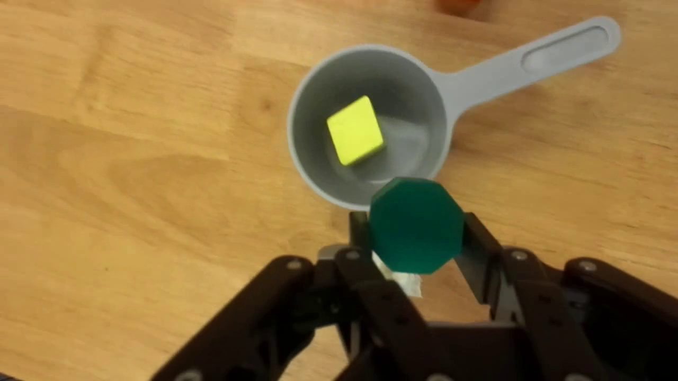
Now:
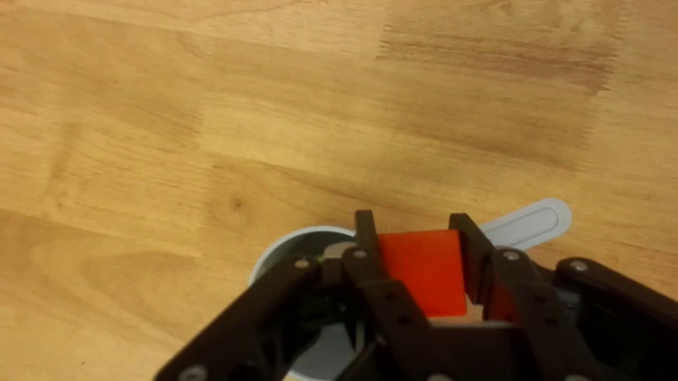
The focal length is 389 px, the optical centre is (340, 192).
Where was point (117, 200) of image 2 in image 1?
[147, 103]
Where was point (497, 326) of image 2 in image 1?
on the gripper
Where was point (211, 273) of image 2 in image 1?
[237, 176]
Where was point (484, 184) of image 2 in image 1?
hidden
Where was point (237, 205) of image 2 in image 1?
[266, 107]
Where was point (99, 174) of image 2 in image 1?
[131, 77]
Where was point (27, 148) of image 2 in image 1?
[60, 52]
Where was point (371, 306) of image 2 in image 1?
on the gripper
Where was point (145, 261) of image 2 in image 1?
[173, 164]
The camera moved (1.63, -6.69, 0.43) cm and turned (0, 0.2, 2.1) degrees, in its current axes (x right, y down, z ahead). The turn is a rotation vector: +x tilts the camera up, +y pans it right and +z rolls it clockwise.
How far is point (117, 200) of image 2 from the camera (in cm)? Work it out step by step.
Match in image 1: (147, 103)
Lens distortion: small
Without the rotation = (147, 103) rotated by (0, -0.2, -2.1) degrees = (142, 110)
Shift in y = 110 - 200 = -90 px
Pixels from centre = 110 - 192 = -82 px
Depth = (focal length × move down - pixels from centre × move ahead) / shift = (389 × (-6.69) - (-82) × 0.43) / (-90) = (-2602.41 - (-35.26)) / (-90) = -2567.15 / (-90) = 28.5 cm
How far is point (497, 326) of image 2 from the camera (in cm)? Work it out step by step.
Match in image 1: it moves with the camera, so can't triangulate
Depth by eye ≈ 9.6 cm
